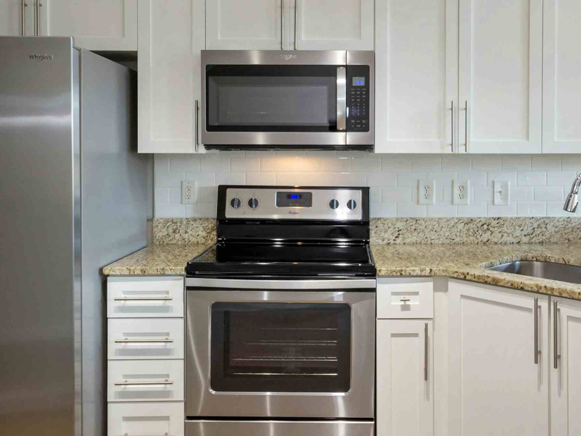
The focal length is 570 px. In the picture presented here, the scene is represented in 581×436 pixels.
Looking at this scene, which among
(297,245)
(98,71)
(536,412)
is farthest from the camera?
(297,245)

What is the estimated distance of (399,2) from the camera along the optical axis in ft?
7.45

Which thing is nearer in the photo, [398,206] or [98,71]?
[98,71]

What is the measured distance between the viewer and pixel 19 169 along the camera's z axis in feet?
6.39

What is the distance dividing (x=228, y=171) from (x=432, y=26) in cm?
112

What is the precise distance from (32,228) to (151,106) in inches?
27.6

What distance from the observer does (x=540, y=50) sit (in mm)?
2212

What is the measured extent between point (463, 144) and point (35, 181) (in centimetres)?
159

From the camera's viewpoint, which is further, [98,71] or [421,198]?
[421,198]

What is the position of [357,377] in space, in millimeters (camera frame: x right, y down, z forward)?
(246, 579, 2041)

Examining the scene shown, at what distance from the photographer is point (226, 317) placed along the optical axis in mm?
2089

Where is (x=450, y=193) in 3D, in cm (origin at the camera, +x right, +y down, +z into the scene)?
(76, -12, 262)

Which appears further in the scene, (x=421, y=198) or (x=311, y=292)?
(x=421, y=198)

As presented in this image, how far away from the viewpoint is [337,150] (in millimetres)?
2600

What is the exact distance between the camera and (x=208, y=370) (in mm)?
2096

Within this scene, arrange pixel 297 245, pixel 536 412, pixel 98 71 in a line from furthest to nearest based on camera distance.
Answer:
pixel 297 245, pixel 98 71, pixel 536 412

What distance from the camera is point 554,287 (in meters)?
1.67

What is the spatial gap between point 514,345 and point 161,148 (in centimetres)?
156

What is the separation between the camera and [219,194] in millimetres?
2672

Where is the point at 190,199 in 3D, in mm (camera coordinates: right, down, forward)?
(-466, -89, 2727)

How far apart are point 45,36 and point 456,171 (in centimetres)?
176

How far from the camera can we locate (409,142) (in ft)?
7.56

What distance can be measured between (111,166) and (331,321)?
40.5 inches
